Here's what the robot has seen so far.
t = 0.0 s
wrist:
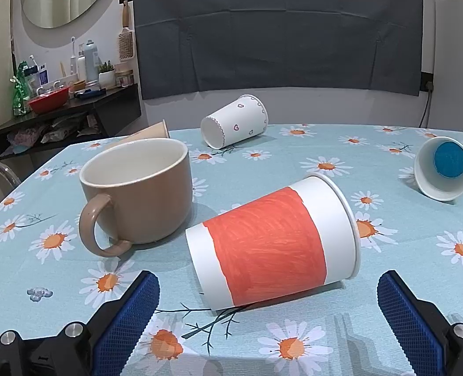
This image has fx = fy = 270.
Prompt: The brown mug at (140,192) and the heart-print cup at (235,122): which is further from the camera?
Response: the heart-print cup

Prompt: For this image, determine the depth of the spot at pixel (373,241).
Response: 0.204m

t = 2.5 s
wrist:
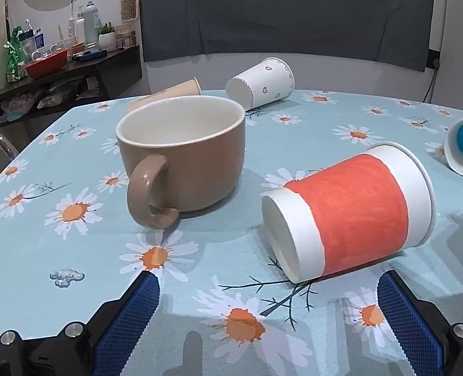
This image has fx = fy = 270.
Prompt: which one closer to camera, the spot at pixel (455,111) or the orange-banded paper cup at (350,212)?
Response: the orange-banded paper cup at (350,212)

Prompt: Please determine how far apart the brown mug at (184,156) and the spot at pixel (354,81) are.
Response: 1.018m

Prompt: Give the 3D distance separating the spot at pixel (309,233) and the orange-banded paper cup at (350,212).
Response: 0.024m

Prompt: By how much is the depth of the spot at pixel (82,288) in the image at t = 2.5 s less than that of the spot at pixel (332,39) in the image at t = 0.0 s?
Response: 0.706m

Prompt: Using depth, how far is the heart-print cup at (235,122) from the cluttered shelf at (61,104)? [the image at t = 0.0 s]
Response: 0.771m

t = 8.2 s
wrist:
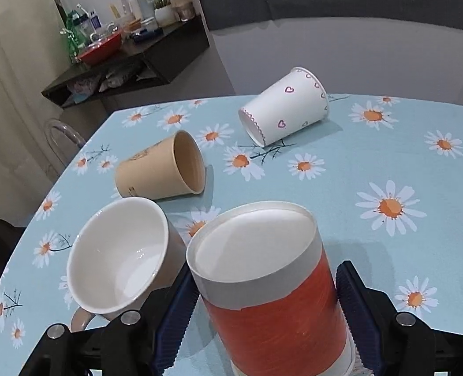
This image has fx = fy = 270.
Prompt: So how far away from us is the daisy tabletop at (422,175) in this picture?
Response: 0.231m

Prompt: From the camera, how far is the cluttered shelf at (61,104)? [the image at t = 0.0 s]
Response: 0.805m

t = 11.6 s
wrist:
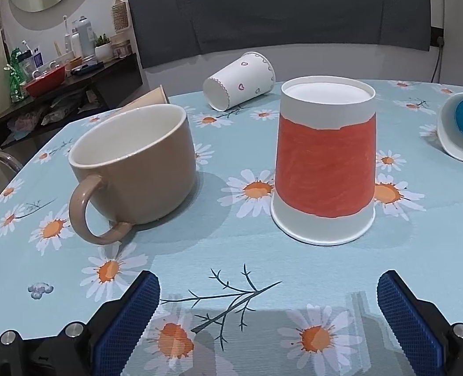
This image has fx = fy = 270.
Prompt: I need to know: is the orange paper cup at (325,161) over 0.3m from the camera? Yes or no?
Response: no

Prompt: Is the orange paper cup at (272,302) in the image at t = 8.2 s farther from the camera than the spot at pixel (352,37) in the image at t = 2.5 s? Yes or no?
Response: no

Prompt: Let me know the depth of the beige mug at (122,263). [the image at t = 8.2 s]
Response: 0.233m

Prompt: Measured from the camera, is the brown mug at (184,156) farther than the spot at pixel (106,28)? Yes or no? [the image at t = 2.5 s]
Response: no

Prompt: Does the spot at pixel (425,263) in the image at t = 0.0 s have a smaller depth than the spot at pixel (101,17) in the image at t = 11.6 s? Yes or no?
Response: yes

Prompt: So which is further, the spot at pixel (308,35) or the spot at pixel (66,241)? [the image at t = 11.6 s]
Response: the spot at pixel (308,35)

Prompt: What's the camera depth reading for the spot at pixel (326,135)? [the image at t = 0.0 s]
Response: 0.455m

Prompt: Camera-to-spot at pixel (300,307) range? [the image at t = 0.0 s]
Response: 0.158m

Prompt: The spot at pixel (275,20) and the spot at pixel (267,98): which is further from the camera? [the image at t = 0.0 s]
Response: the spot at pixel (267,98)

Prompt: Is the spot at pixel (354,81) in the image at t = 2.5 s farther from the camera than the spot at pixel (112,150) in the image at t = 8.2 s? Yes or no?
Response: yes

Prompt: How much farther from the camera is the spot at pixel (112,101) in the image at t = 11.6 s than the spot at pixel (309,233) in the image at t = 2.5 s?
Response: 0.659m

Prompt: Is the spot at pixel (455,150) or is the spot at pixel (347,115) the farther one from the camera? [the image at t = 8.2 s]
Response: the spot at pixel (347,115)

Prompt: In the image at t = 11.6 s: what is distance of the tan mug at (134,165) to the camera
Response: 0.161m

